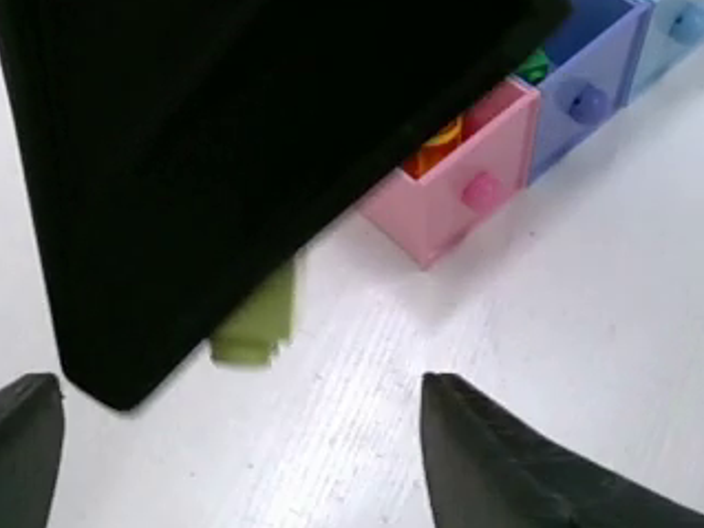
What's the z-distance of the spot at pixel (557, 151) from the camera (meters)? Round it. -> That's 0.47 m.
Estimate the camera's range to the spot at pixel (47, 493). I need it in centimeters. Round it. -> Approximately 14 cm.
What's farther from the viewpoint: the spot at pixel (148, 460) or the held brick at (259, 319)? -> The spot at pixel (148, 460), it's more distant.
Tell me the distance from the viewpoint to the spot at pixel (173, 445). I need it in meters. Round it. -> 0.41 m.
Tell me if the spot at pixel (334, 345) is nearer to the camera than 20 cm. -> No
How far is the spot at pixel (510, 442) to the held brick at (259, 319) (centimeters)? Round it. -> Close to 4 cm.
